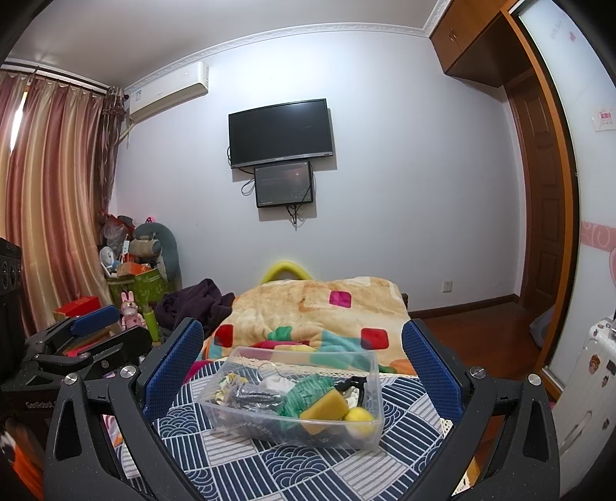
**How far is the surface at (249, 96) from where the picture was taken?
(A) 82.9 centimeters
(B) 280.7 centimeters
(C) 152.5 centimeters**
C

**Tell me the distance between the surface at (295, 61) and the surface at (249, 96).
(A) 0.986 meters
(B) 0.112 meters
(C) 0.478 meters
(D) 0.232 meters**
C

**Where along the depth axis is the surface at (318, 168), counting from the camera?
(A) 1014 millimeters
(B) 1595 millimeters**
B

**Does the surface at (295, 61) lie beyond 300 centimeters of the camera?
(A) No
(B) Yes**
A

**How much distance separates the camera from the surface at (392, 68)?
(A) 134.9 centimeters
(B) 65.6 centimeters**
A

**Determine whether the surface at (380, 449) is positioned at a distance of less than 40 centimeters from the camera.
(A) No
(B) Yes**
B

